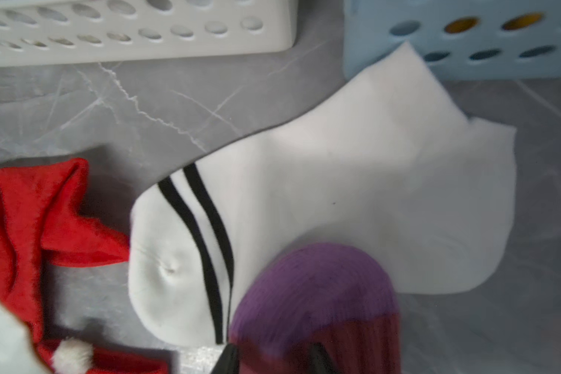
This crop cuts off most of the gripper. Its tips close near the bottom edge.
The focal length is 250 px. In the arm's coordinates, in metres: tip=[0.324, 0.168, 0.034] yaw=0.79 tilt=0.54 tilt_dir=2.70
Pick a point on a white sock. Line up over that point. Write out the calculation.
White sock: pixel (343, 198)
Spot straight below the gripper: (270, 350)
Offset right in the image ~ 0.029 m
Offset up in the image ~ 0.059 m
Image right, in the arm's axes = (cos(yaw), sin(yaw)) = (cos(0.79), sin(0.79)) = (0.704, 0.710)
Image up, in the arm's axes = (-sin(yaw), cos(yaw)) = (-0.710, 0.704)
Move = offset right * image right + offset up * image up = 0.029 * (0.704, 0.710) + 0.059 * (-0.710, 0.704) = (-0.021, 0.062) m
Target = tip + move = (0.324, 0.168) + (-0.021, 0.062) = (0.303, 0.230) m
Length of the move = sqrt((-0.021)**2 + 0.062**2) = 0.065 m
Lined up already (within 0.02 m)? 0.065 >= 0.02, so no
